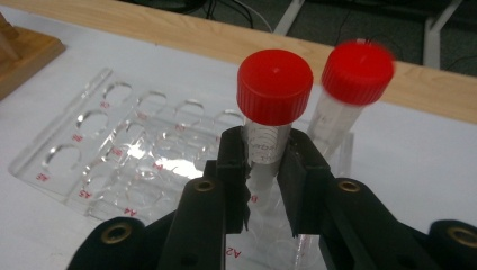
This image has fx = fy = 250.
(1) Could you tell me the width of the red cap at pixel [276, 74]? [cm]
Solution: 1.5 cm
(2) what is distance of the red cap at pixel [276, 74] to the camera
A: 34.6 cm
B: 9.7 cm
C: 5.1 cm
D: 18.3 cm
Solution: C: 5.1 cm
